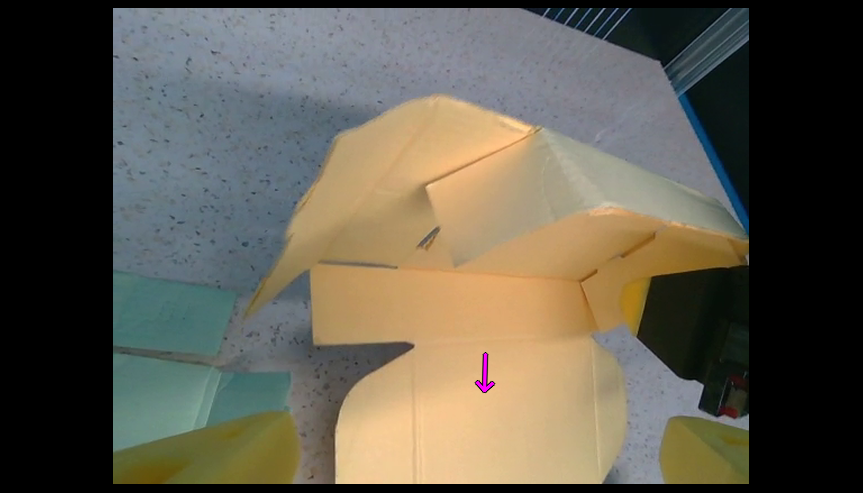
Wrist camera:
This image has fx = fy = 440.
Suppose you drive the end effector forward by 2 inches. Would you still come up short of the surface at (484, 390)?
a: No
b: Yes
b
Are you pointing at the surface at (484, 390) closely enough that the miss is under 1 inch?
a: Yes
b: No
b
